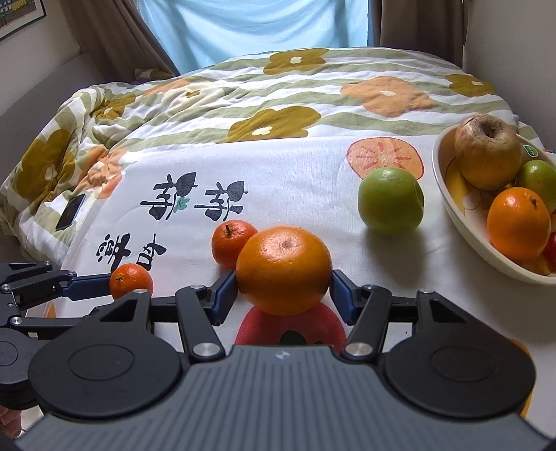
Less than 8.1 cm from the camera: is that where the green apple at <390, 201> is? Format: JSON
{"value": false}
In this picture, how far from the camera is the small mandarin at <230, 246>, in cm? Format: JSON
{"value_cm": 18.3}
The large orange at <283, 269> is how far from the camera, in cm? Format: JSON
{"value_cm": 12.1}
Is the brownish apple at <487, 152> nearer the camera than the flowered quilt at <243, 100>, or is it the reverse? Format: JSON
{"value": "brownish apple"}
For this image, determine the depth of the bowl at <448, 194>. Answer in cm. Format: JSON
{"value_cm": 16.7}
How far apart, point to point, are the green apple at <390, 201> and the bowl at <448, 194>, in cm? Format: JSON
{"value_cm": 5.1}
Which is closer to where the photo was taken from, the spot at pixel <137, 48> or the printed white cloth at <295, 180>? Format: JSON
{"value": "printed white cloth at <295, 180>"}
